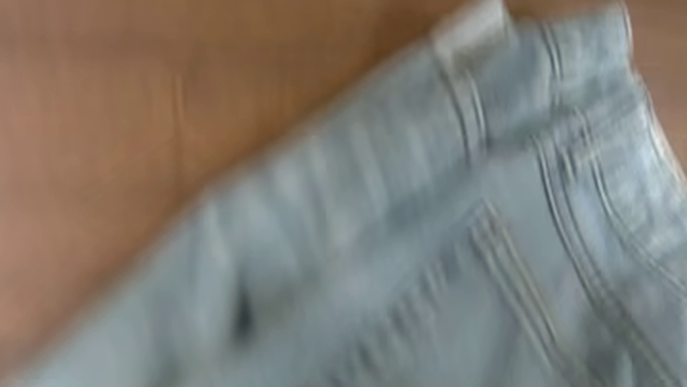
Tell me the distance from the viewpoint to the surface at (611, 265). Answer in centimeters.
Around 29.6 centimeters.
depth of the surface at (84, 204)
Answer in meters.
0.240 meters from the camera.
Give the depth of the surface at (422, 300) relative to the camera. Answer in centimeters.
27.0 centimeters, roughly.
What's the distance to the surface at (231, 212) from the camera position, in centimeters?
Maybe 25.2 centimeters.
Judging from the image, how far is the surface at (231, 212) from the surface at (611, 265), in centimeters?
They're about 18.5 centimeters apart.
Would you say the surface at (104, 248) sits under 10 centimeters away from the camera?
nope
